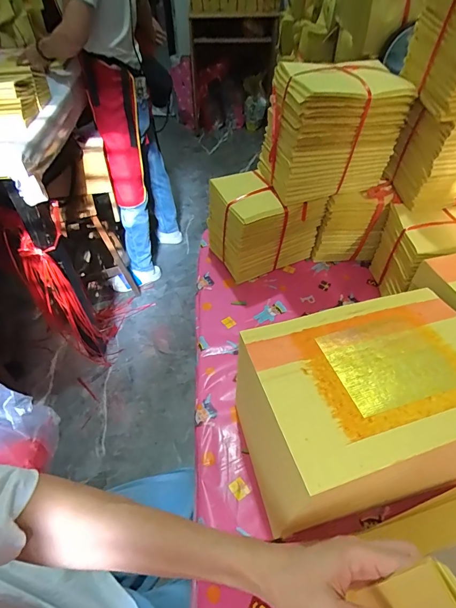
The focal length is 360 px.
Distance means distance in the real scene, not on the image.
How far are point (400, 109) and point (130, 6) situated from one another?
3.386 feet

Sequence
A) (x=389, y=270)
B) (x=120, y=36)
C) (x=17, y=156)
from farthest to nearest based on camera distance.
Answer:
(x=120, y=36)
(x=17, y=156)
(x=389, y=270)

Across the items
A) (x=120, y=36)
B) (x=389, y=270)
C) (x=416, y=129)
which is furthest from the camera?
(x=120, y=36)

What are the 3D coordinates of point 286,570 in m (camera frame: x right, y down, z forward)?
(0.044, 0.203, 0.272)

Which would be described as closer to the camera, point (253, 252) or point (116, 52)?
point (253, 252)

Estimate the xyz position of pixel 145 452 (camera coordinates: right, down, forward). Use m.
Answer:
(-0.275, 0.497, 1.195)

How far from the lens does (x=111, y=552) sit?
294mm

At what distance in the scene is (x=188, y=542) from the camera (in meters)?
0.29

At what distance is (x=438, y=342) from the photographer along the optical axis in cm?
35.7

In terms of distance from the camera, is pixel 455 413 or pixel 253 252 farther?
pixel 253 252

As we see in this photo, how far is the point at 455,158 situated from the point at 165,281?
1.35 m

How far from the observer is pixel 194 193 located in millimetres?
2217

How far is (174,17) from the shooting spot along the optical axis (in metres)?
2.26

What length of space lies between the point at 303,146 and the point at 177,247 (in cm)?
143.9

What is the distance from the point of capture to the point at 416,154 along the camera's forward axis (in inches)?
20.84

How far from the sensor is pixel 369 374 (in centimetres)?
33.1

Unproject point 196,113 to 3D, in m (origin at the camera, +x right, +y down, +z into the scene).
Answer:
(-0.222, -1.347, 2.530)

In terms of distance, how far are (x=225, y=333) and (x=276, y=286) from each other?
142 mm

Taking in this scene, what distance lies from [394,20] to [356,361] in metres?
1.15

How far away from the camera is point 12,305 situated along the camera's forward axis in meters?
1.59

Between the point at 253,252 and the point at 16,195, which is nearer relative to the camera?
the point at 253,252

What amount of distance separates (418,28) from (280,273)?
38.6 centimetres

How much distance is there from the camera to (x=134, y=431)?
47.86 inches
